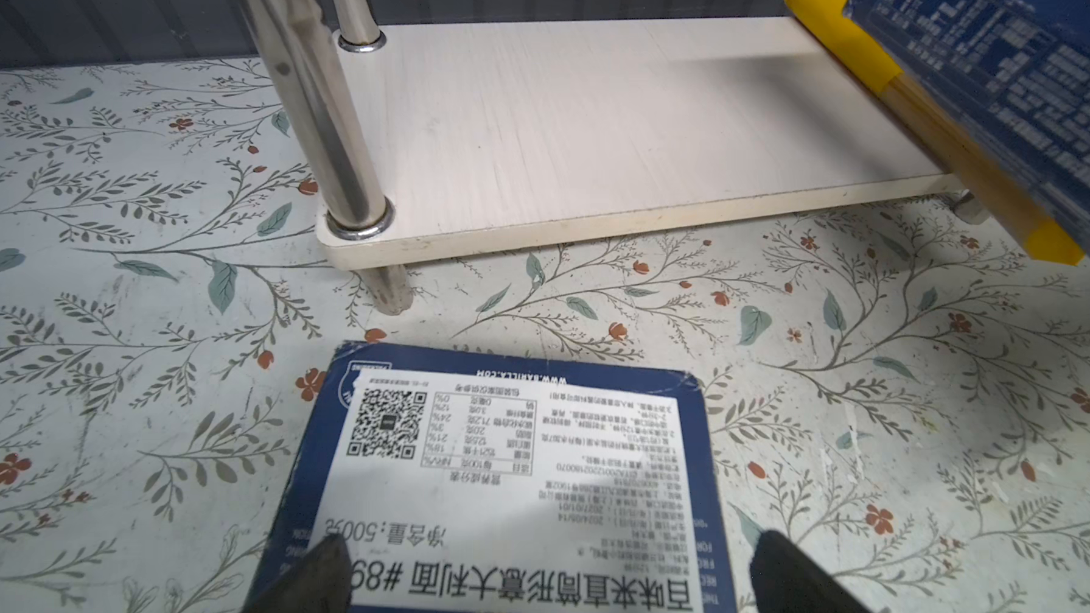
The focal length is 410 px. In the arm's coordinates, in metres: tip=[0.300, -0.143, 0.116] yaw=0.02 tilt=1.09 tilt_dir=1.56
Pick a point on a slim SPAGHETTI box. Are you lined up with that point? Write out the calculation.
Slim SPAGHETTI box: at (512, 486)
Spot straight below the gripper: (541, 574)
Offset right in the picture ≈ -0.009 m
Offset up in the picture ≈ 0.022 m
Picture right, in the arm's axes = (cos(yaw), sin(yaw)) = (cos(0.02), sin(0.02)) = (1.000, 0.020)
Picture up, in the arm's axes = (-sin(yaw), cos(yaw)) = (-0.020, 1.000)
Move = offset right · picture right + offset up · picture up = -0.009 · (1.000, 0.020) + 0.022 · (-0.020, 1.000) = (-0.009, 0.022) m
New position = tip + move = (0.300, -0.143) + (-0.009, 0.022) = (0.291, -0.121) m
Length of the move = √((-0.009)² + 0.022²) = 0.024 m
Lined up (within 0.02 m)? 0.024 ≥ 0.02, so no
